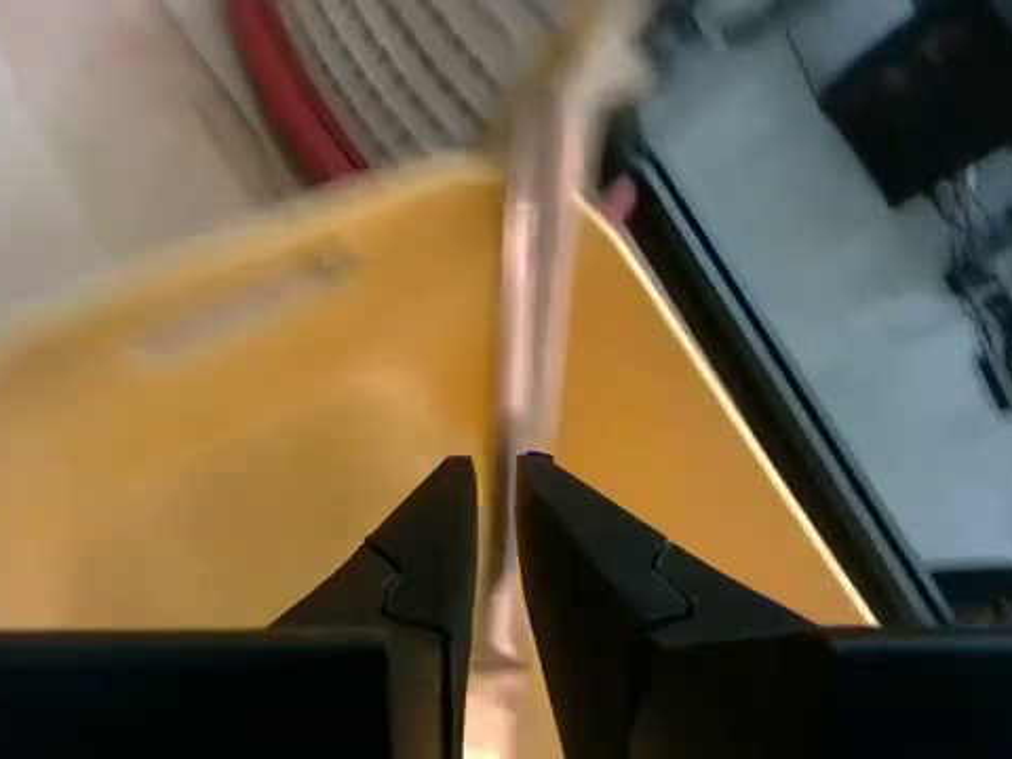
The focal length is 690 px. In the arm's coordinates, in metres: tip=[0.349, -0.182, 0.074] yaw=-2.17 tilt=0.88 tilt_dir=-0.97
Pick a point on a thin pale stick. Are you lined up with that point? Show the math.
Thin pale stick: pixel (536, 251)
Spot straight below the gripper: (370, 566)
Error right in the picture ≈ 0.007 m
Error up in the picture ≈ 0.048 m
Picture right, in the arm's axes = (cos(yaw), sin(yaw)) = (cos(-2.17), sin(-2.17)) = (-0.564, -0.826)
Picture up, in the arm's axes = (-sin(yaw), cos(yaw)) = (0.826, -0.564)
Move = error right × picture right + error up × picture up = 0.007 × (-0.564, -0.826) + 0.048 × (0.826, -0.564) = (0.036, -0.033) m
Goal = tip + move = (0.349, -0.182) + (0.036, -0.033) = (0.385, -0.215) m
Distance to move = √(0.036² + (-0.033)²) = 0.049 m
Lined up (within 0.02 m)? 0.049 ≥ 0.02, so no
